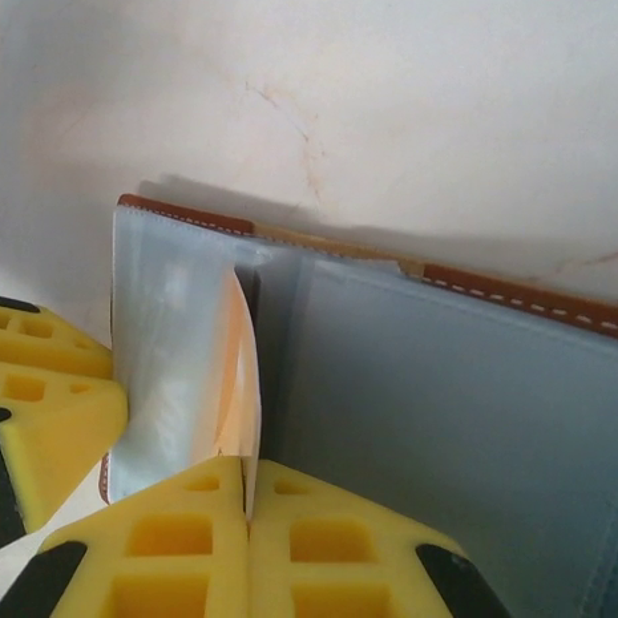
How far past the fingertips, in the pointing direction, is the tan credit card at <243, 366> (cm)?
1.8 cm
